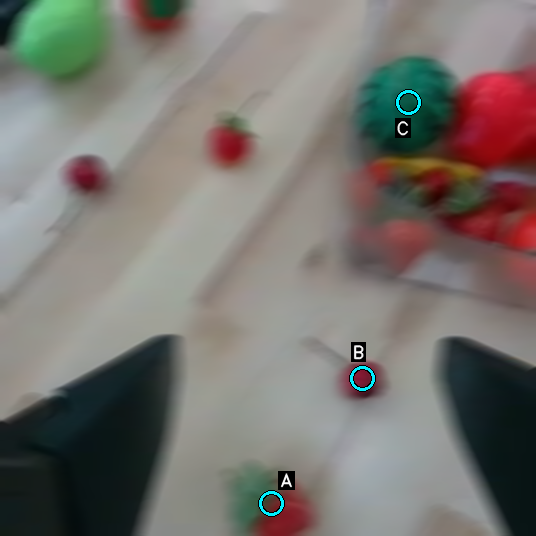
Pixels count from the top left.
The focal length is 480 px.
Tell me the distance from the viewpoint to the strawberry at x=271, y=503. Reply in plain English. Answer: About 242 mm from the camera.
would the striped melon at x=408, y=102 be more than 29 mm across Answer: Yes
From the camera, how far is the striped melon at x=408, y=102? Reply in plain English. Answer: It's about 290 mm away.
